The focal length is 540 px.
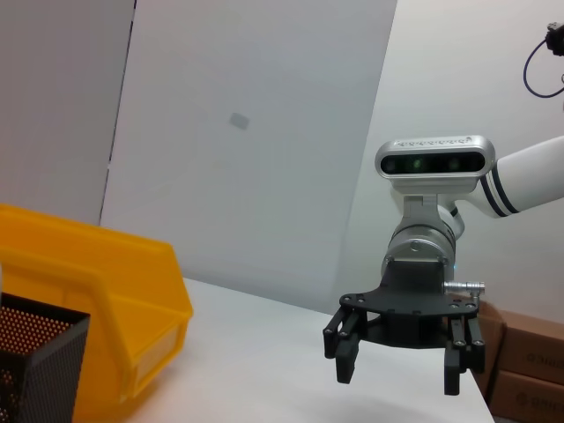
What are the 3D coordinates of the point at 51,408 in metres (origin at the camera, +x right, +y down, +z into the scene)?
(-0.124, 0.108, 0.300)

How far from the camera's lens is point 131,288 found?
51.2cm

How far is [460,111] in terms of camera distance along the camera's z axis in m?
2.054

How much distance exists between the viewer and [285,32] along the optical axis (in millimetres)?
820

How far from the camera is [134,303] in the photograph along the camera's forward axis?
510mm

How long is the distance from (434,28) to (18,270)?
1.982 metres

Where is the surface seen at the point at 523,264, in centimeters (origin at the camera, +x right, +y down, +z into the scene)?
(97.8, 20.1, 214.5)

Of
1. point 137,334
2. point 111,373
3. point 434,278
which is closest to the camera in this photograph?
point 111,373

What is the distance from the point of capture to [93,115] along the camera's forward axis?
2.631 ft

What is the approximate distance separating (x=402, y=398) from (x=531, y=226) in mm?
1781

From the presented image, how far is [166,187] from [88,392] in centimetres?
50.8

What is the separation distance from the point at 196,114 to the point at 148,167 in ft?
0.389

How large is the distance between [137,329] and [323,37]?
1.719 feet

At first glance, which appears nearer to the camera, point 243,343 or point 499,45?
point 243,343

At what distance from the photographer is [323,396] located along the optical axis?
1.750 ft

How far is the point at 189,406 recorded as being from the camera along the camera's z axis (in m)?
0.461

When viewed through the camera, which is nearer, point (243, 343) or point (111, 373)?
point (111, 373)

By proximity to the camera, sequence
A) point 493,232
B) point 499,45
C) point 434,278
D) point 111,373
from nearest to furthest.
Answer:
point 111,373
point 434,278
point 499,45
point 493,232

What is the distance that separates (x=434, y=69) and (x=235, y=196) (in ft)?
4.867

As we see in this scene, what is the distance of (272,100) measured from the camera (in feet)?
2.731

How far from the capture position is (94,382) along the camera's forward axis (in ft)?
1.287

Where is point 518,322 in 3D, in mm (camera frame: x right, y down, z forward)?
(878, 392, 1961)
